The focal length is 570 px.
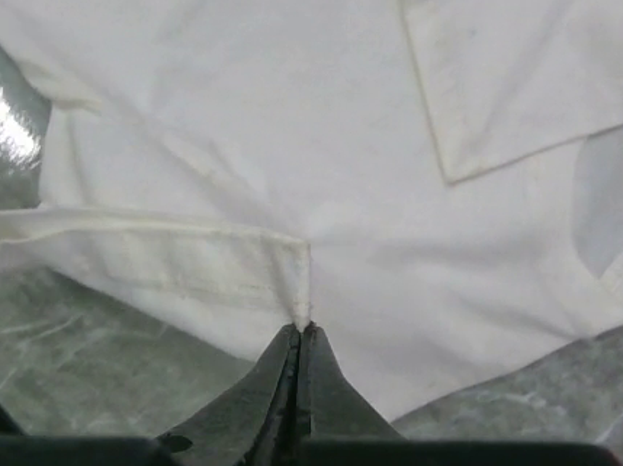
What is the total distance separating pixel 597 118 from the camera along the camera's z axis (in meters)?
0.309

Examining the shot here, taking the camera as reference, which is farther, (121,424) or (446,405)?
(446,405)

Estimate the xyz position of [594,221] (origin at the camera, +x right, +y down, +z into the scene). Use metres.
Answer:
(0.158, -0.006, 0.315)

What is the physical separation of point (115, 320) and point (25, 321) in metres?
0.044

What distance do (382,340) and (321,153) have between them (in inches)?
4.21

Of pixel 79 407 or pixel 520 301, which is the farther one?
pixel 520 301

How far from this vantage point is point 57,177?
11.18 inches

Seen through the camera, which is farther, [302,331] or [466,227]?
[466,227]

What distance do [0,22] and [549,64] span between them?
27.9cm

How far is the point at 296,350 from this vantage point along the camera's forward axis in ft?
0.405

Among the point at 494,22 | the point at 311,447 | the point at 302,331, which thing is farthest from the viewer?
the point at 494,22

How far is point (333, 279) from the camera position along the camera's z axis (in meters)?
0.307

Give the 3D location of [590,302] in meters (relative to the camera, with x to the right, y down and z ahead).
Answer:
(0.157, 0.039, 0.315)

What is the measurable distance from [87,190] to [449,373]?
216mm

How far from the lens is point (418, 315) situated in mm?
315

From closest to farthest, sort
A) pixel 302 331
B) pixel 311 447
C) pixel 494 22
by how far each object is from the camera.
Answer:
1. pixel 311 447
2. pixel 302 331
3. pixel 494 22

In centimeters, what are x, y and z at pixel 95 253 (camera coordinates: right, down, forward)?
(-7.7, 0.7, 20.3)

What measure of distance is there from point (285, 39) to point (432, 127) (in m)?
0.088

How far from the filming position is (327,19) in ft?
0.974

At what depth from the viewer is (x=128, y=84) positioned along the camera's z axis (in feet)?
0.943

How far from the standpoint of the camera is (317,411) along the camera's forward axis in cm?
8.7

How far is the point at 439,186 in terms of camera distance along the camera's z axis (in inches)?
12.20

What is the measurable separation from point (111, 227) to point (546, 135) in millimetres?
236
